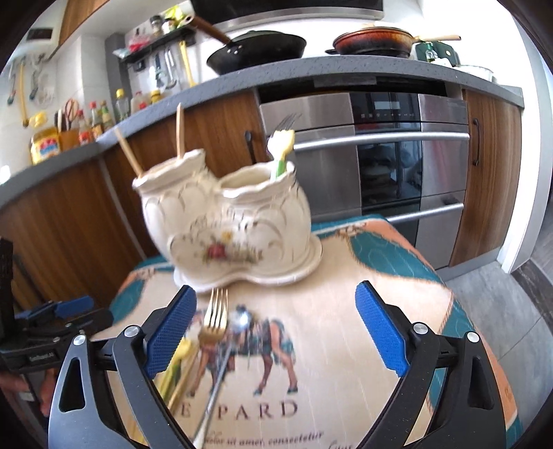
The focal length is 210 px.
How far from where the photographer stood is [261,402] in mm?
118

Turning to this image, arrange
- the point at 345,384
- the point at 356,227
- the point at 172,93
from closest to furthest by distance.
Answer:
1. the point at 345,384
2. the point at 356,227
3. the point at 172,93

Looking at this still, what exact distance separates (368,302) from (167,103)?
0.500m

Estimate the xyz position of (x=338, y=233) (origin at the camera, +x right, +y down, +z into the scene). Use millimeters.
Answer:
(84, 8, 283)

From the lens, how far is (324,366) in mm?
136

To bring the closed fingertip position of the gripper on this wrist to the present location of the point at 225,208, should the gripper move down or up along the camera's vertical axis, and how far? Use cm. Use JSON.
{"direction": "up", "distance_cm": 5.4}

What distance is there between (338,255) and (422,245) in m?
0.509

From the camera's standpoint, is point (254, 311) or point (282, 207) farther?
point (254, 311)

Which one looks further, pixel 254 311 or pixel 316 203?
pixel 316 203

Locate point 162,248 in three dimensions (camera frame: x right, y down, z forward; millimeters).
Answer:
(-116, 20, 194)

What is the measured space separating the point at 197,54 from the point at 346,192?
96.4 cm

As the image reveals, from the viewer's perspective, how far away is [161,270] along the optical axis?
293 millimetres

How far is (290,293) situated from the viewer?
21.3 centimetres

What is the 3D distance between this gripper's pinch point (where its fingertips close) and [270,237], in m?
0.061

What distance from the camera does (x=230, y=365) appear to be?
15.3 centimetres

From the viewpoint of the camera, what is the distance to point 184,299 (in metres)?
0.095

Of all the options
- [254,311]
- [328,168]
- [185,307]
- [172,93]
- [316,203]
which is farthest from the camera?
[172,93]

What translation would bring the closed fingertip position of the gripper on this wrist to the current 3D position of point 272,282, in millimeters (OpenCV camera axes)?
(-5, 17, 79)

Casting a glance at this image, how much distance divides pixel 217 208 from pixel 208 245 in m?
0.036

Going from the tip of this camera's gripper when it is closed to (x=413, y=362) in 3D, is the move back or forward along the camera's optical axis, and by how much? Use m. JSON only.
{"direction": "back", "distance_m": 0.079}

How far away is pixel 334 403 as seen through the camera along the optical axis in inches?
4.21

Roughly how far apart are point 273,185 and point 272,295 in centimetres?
11.4

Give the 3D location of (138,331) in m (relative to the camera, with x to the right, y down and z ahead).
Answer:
(-0.055, 0.041, 0.064)

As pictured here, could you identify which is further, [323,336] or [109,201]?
[109,201]

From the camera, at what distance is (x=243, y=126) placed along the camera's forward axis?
16.60 inches

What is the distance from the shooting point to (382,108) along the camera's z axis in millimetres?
388
